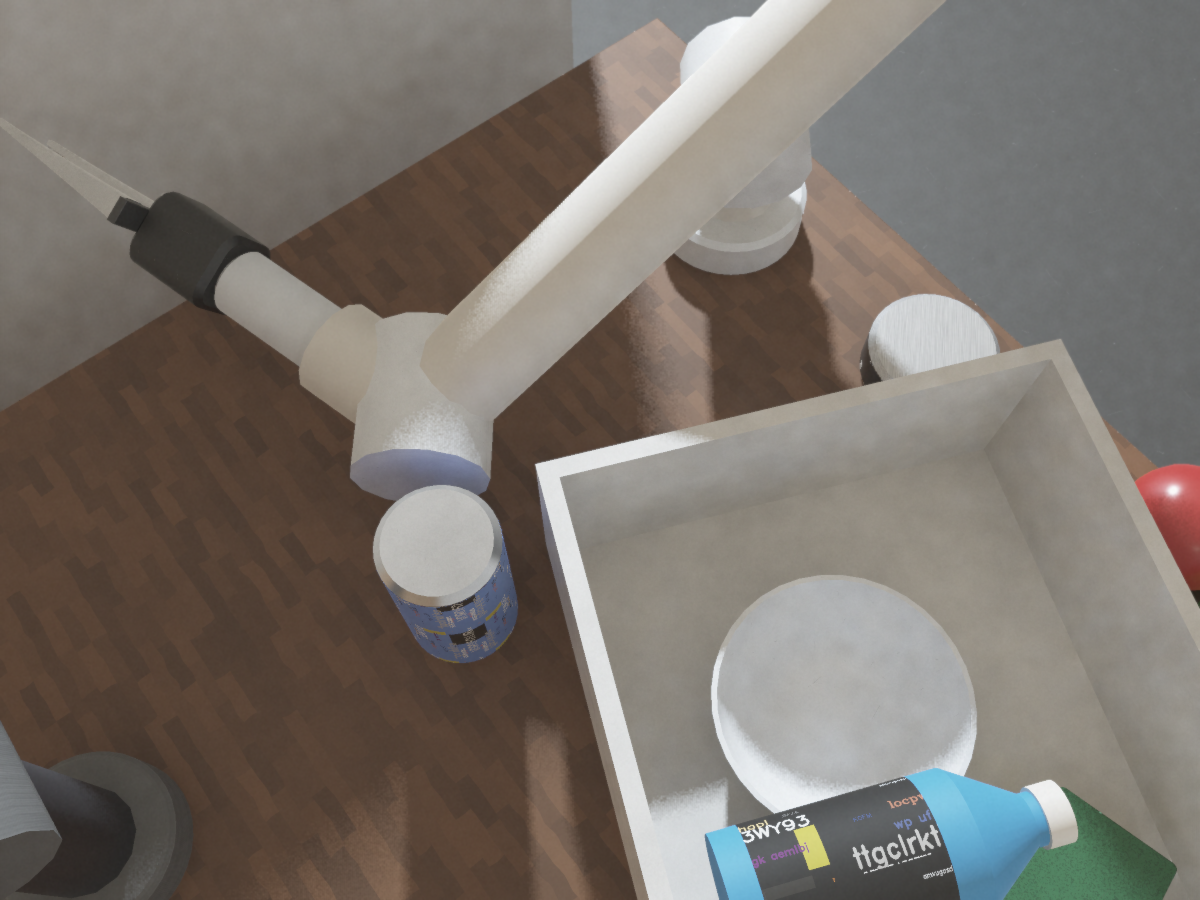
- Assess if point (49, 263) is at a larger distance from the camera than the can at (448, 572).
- yes
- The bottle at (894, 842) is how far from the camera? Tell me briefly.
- Somewhere near 49.6 centimetres.
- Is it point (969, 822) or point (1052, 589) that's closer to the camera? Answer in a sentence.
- The closer one is point (969, 822).
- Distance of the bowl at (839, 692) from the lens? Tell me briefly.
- Somewhere near 63.4 centimetres.
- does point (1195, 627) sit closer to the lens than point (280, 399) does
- yes
